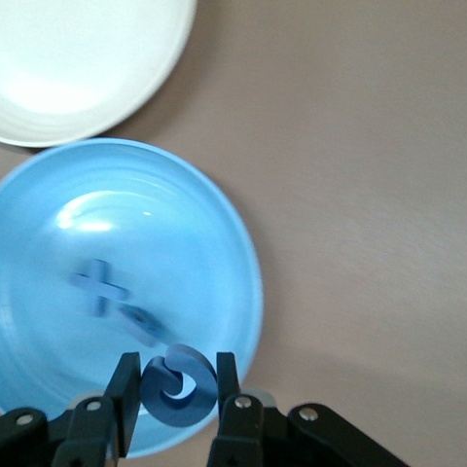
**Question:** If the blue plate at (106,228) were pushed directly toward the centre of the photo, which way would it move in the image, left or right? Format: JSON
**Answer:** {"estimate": "right"}

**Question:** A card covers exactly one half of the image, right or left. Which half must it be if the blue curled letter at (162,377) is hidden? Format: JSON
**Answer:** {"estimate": "left"}

